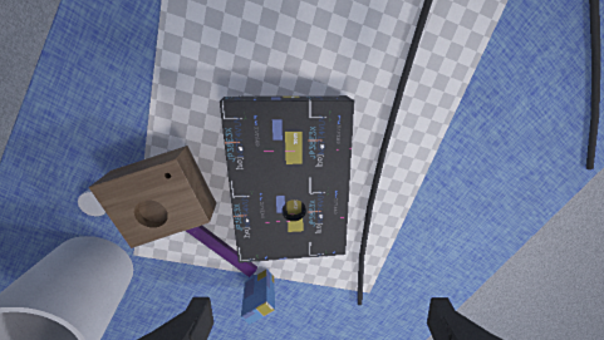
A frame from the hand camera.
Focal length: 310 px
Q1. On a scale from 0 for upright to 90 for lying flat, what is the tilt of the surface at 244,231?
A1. 90°.

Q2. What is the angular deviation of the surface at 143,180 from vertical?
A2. 90°.

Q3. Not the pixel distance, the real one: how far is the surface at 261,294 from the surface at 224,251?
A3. 5.7 cm.

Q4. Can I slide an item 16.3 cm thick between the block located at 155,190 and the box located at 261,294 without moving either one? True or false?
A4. False.

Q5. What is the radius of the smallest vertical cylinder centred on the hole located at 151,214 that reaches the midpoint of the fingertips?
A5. 12.1 cm.

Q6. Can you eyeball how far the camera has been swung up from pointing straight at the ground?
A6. 21°.

